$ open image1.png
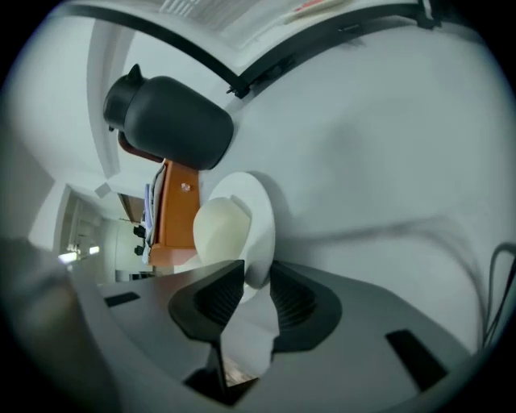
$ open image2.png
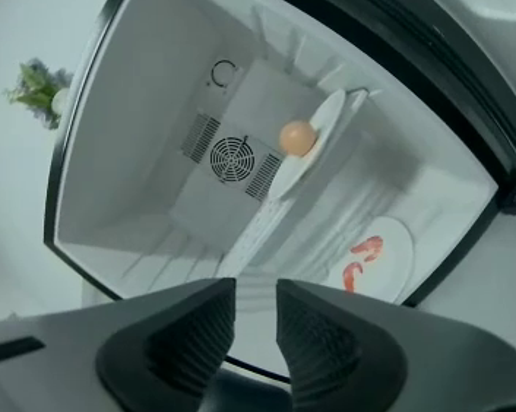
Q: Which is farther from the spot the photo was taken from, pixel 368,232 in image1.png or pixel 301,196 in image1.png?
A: pixel 301,196 in image1.png
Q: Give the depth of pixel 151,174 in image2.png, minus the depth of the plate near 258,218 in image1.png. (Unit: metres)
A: 0.291
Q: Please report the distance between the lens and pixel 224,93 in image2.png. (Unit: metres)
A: 0.351
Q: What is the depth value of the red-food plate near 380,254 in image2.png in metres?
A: 0.284
